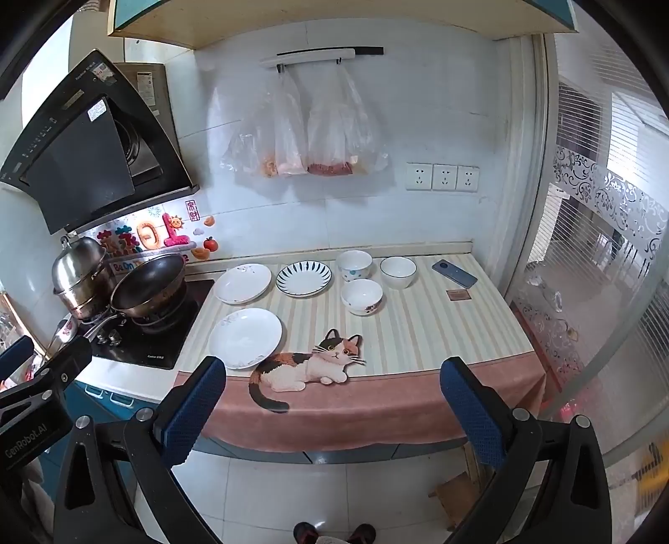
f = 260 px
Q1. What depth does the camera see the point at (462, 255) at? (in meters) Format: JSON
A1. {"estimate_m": 0.872}

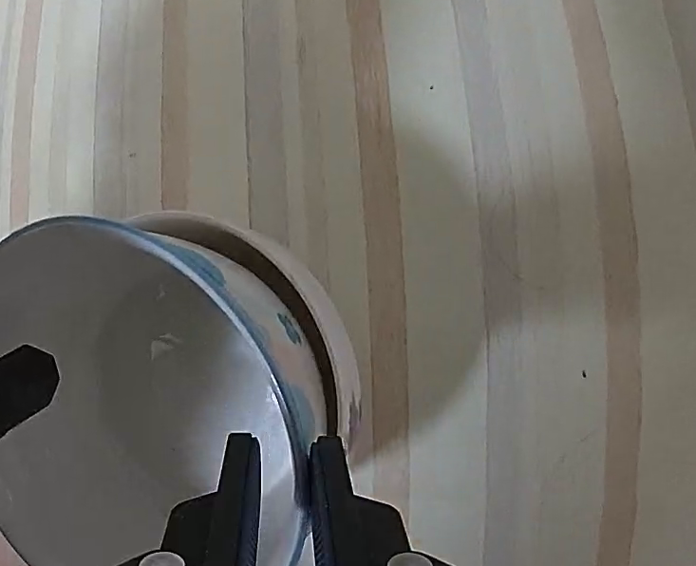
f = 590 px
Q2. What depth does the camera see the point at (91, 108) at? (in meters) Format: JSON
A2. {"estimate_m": 0.240}

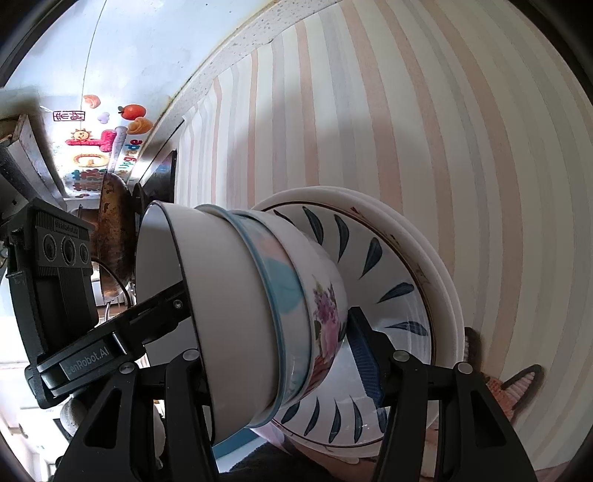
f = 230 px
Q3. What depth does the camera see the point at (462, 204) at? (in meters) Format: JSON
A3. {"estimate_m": 0.105}

